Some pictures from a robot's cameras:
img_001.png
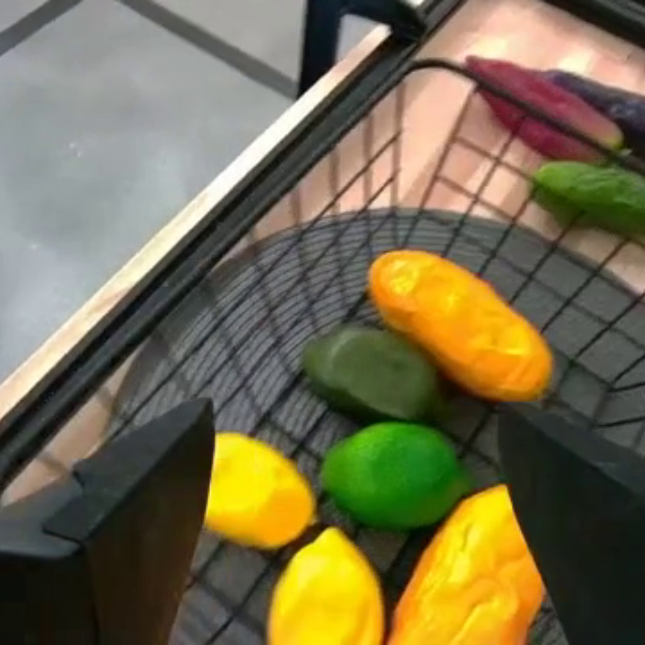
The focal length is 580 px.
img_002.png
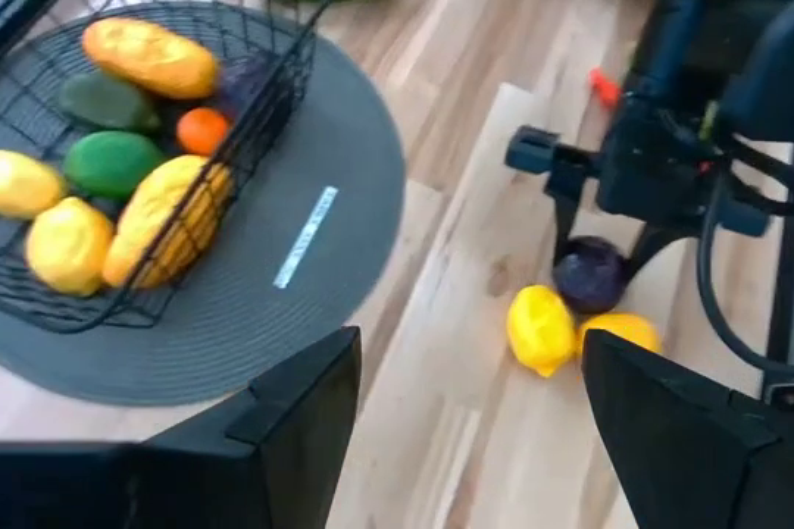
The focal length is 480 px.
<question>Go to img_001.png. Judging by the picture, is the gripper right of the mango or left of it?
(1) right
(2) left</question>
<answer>2</answer>
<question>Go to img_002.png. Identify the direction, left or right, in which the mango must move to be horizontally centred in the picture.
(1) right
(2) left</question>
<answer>1</answer>
